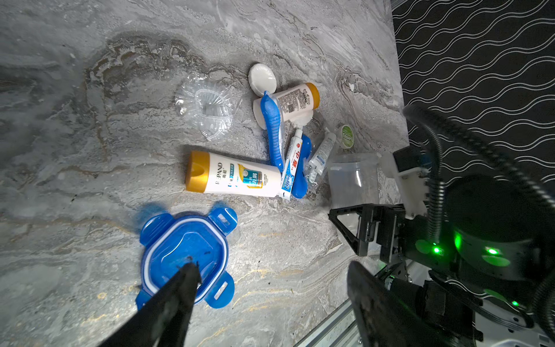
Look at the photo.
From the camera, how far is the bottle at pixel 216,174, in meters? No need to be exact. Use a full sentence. In this image, the depth of the bottle at pixel 216,174 is roughly 0.21 meters.
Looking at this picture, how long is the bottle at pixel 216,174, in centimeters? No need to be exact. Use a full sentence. The estimate for the length of the bottle at pixel 216,174 is 12 centimeters.
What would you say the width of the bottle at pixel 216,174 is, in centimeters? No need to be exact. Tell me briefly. The bottle at pixel 216,174 has a width of 4 centimeters.
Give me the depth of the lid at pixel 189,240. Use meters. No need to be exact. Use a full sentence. The distance from the camera to the lid at pixel 189,240 is 0.21 meters.
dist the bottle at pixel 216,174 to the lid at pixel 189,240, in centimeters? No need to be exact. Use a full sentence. Measured in 3D, the distance from the bottle at pixel 216,174 to the lid at pixel 189,240 is 7 centimeters.
